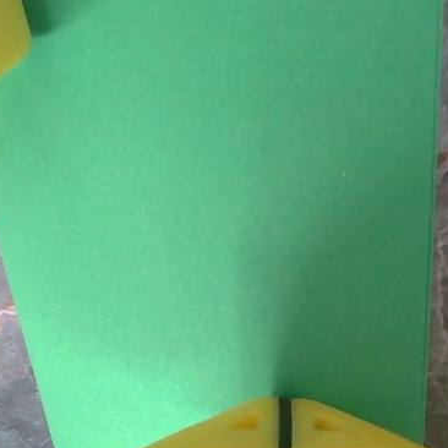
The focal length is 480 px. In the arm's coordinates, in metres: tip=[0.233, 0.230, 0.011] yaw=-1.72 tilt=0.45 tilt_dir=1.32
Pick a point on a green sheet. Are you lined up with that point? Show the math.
Green sheet: pixel (206, 149)
Going straight down, the gripper lands at: (293, 420)
Gap right in the image ≈ -0.015 m
Gap up in the image ≈ 0.052 m
Image right, in the arm's axes = (cos(yaw), sin(yaw)) = (cos(-1.72), sin(-1.72)) = (-0.149, -0.989)
Image up, in the arm's axes = (-sin(yaw), cos(yaw)) = (0.989, -0.149)
Move = gap right * image right + gap up * image up = -0.015 * (-0.149, -0.989) + 0.052 * (0.989, -0.149) = (0.054, 0.007) m
New position = tip + move = (0.233, 0.230) + (0.054, 0.007) = (0.287, 0.237) m
Distance to move = sqrt(0.054^2 + 0.007^2) = 0.054 m
Lined up (within 0.02 m)? 0.054 >= 0.02, so no
